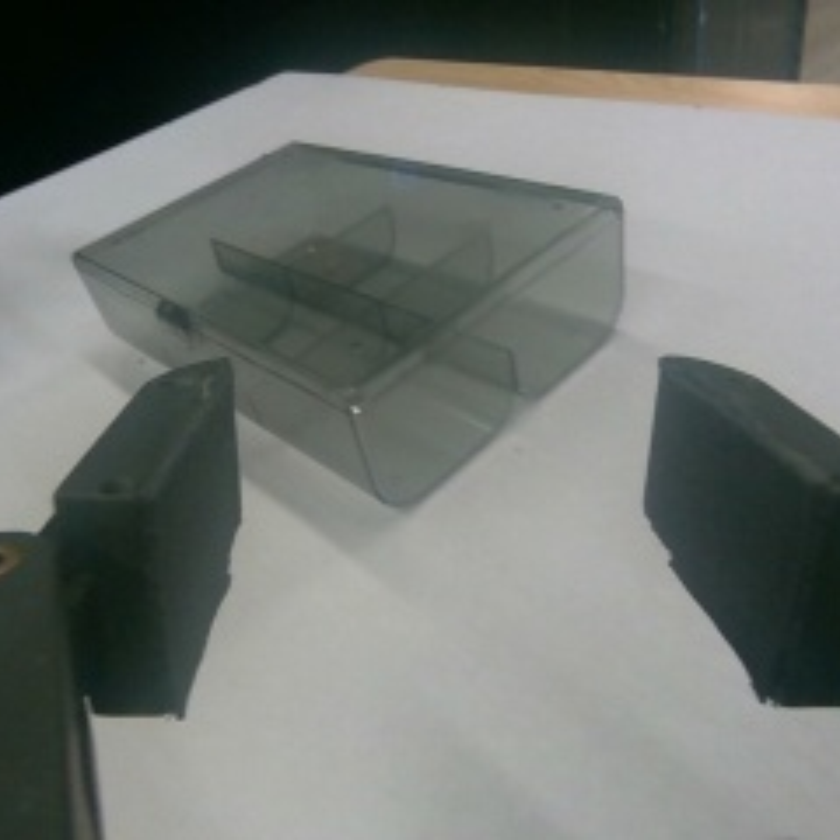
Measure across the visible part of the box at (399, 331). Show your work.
Actual size ≈ 19.4 cm
Endpoints: (85, 277), (578, 363)
Apparent size = √((578 − 85)² + (363 − 277)²) = 500 px
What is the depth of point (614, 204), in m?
0.248
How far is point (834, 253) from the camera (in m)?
0.284
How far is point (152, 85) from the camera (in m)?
0.876
